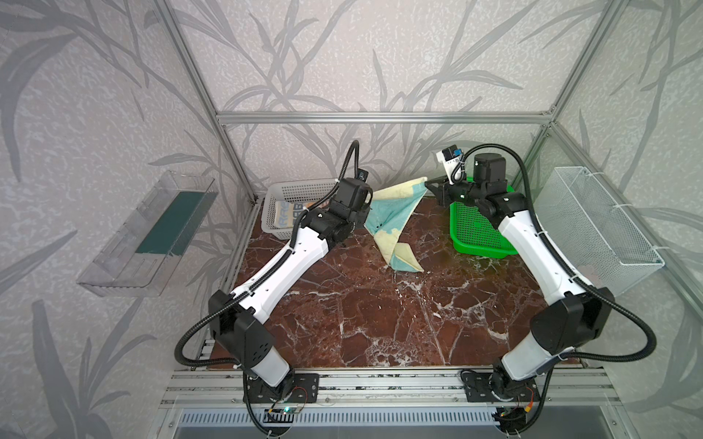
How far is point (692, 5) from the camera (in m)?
0.574
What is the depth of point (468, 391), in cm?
74.2
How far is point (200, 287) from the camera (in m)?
0.910
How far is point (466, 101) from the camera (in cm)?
95.2
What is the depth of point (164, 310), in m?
0.757
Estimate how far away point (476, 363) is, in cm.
80.1
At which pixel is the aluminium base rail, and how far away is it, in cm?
(186, 389), 76.5 cm
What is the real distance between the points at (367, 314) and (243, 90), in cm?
86.1
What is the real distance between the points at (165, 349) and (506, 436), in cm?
94.3
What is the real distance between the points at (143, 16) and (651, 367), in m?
1.535
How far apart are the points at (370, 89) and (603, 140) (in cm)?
72.5
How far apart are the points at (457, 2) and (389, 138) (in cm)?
45.4
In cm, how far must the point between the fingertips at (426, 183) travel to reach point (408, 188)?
5.4
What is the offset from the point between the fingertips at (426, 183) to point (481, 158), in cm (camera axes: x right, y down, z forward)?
8.5, -3.2, -18.5
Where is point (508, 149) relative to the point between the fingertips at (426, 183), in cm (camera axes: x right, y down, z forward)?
16.1, -5.9, -15.4
